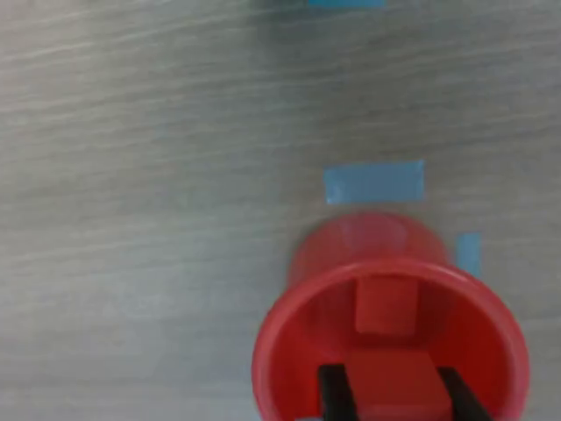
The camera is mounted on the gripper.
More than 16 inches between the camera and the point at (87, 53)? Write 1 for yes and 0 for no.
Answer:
0
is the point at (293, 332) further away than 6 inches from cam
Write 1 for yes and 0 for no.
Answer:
1
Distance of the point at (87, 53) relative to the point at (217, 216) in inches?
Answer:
Approx. 3.6 inches
